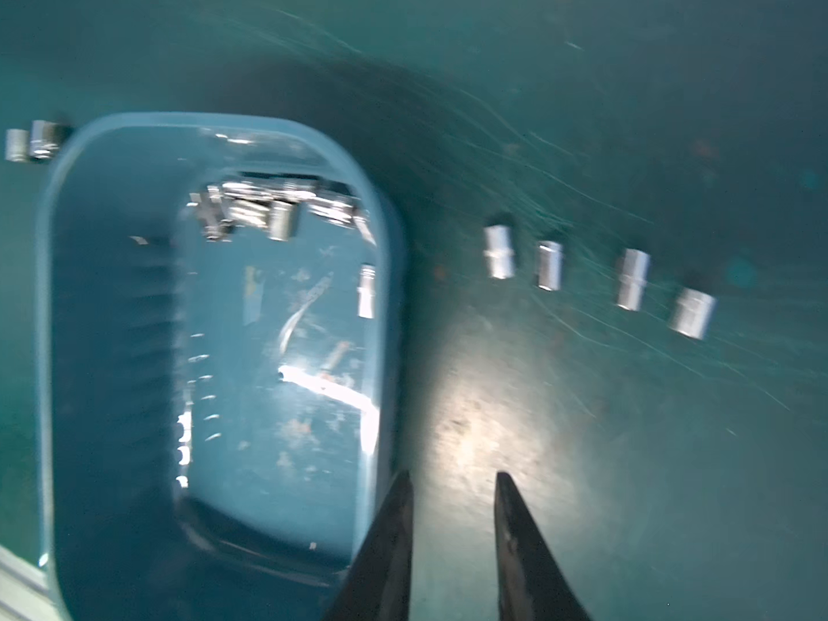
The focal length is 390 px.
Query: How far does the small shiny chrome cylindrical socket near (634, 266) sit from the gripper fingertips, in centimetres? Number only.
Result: 13.6
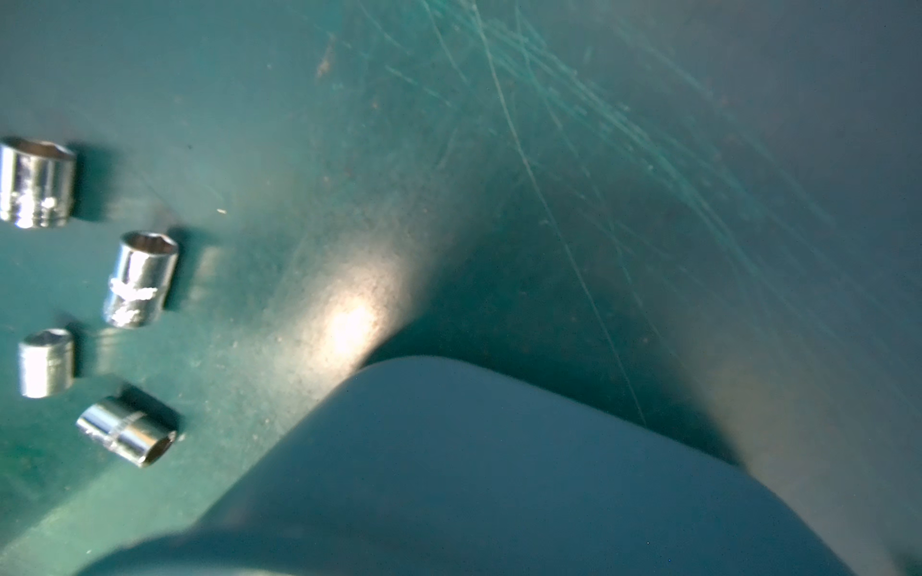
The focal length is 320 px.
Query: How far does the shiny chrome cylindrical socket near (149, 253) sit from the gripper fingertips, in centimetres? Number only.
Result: 10.3
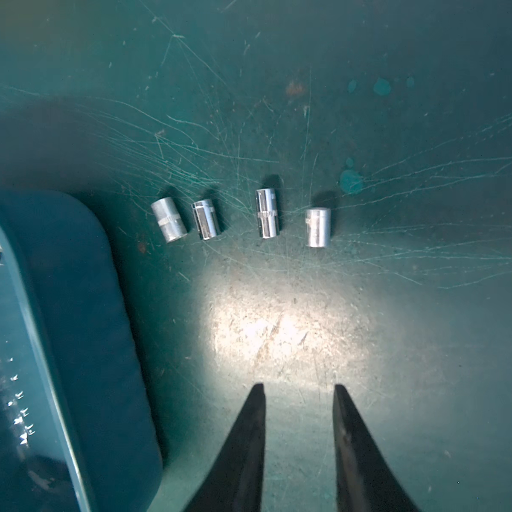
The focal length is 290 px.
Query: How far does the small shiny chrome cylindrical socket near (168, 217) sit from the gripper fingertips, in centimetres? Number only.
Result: 12.3
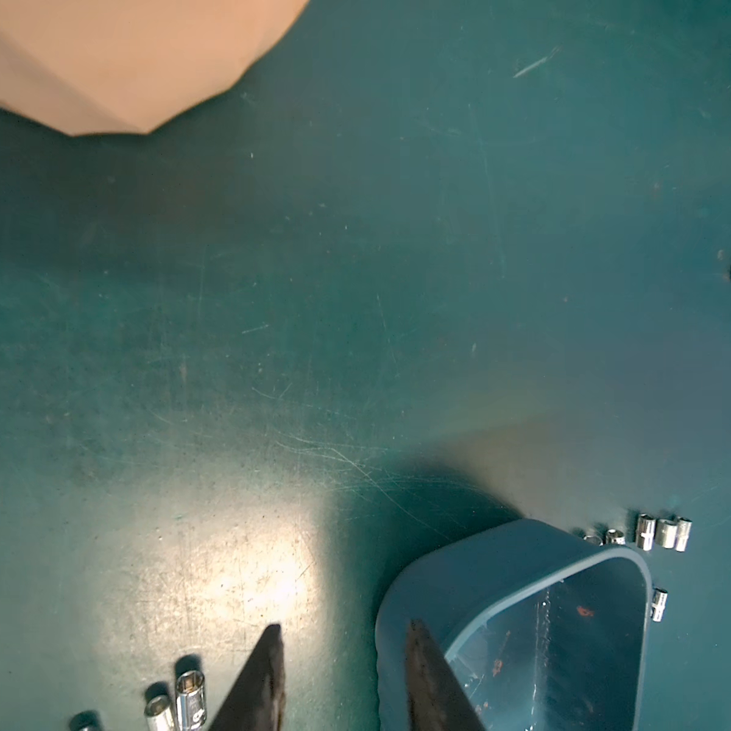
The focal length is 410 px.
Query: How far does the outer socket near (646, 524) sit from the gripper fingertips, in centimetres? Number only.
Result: 34.6
